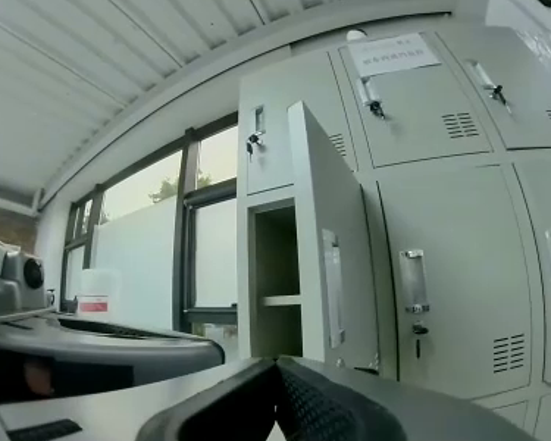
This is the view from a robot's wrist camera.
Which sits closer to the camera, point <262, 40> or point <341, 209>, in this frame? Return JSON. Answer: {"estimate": "point <341, 209>"}
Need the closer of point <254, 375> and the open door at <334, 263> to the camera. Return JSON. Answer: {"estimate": "point <254, 375>"}
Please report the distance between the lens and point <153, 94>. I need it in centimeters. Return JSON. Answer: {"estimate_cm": 166.2}
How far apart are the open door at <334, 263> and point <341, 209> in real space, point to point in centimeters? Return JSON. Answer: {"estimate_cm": 8.9}
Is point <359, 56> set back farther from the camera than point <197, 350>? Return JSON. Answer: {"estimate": true}
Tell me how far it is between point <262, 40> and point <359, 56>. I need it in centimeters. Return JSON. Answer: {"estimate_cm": 112.0}
